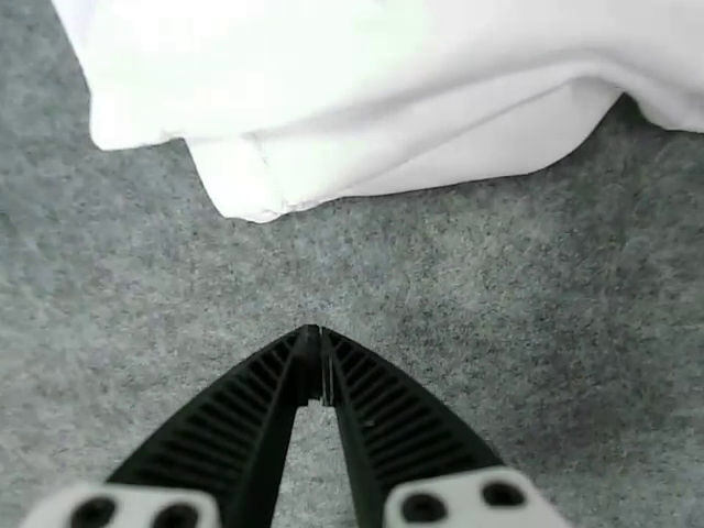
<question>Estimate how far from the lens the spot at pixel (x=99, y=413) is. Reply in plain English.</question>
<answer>The picture puts the spot at pixel (x=99, y=413) at a depth of 0.186m.</answer>
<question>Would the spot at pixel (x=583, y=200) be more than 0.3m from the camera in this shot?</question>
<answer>no</answer>
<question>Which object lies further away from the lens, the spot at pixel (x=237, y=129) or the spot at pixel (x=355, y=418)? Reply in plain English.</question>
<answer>Checking the spot at pixel (x=237, y=129) against the spot at pixel (x=355, y=418), the farther from the camera turns out to be the spot at pixel (x=237, y=129).</answer>
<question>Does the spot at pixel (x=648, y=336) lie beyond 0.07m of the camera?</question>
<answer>yes</answer>
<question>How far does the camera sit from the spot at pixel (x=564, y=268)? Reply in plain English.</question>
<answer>The spot at pixel (x=564, y=268) has a depth from the camera of 0.156m.</answer>
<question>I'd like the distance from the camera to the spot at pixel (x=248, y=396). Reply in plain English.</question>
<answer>Looking through the camera, the spot at pixel (x=248, y=396) is about 0.102m away.</answer>
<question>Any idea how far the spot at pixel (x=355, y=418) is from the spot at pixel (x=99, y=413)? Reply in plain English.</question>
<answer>The real-world distance between the spot at pixel (x=355, y=418) and the spot at pixel (x=99, y=413) is approximately 0.132m.</answer>
